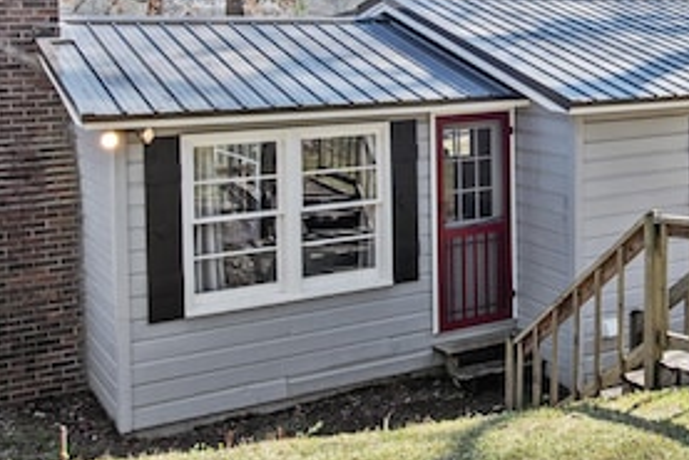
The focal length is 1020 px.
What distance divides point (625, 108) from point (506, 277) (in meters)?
2.05

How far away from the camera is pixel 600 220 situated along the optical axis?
886cm

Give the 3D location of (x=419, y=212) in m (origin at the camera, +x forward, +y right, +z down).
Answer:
(8.94, 0.66, -0.16)

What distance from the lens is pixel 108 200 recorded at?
8.08m

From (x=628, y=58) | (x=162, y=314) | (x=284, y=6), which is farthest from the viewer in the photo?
(x=284, y=6)

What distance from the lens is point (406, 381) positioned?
918cm

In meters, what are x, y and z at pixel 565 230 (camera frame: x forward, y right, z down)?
(8.85, 1.95, 0.00)

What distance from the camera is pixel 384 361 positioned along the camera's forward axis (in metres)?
9.06

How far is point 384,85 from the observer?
8730 millimetres

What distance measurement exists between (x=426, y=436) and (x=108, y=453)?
2.90 metres

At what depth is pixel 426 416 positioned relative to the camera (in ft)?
27.9

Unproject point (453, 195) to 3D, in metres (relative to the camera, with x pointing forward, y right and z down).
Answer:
(9.25, 1.01, -0.32)

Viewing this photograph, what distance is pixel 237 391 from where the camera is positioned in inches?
336

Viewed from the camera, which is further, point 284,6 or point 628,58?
point 284,6

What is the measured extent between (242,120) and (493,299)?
3121 mm

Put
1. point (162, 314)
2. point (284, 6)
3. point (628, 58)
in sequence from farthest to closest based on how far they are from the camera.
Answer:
1. point (284, 6)
2. point (628, 58)
3. point (162, 314)

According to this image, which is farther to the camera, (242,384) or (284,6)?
(284,6)

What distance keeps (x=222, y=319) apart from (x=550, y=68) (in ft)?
12.0

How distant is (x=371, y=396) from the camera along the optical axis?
8.94 m

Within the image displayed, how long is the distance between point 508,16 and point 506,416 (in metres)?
5.59

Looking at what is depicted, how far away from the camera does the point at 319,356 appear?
346 inches

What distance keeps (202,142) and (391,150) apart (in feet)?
5.41

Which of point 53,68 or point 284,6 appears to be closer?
point 53,68
